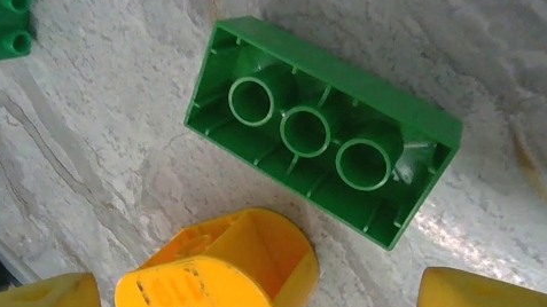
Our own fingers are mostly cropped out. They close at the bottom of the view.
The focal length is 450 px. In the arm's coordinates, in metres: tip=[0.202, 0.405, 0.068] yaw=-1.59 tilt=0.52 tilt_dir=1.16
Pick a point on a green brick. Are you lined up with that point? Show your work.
Green brick: at (359, 146)
Spot straight below the gripper: (336, 202)
Offset right in the picture ≈ 0.010 m
Offset up in the picture ≈ 0.023 m
Picture right, in the arm's axes = (cos(yaw), sin(yaw)) = (cos(-1.59), sin(-1.59)) = (-0.019, -1.000)
Picture up, in the arm's axes = (-sin(yaw), cos(yaw)) = (1.000, -0.019)
Move = offset right * picture right + offset up * picture up = 0.010 * (-0.019, -1.000) + 0.023 * (1.000, -0.019) = (0.023, -0.010) m
Target = tip + move = (0.202, 0.405) + (0.023, -0.010) = (0.225, 0.395) m
Length of the move = sqrt(0.023^2 + (-0.010)^2) = 0.025 m
Lined up (within 0.02 m)? 0.025 >= 0.02, so no
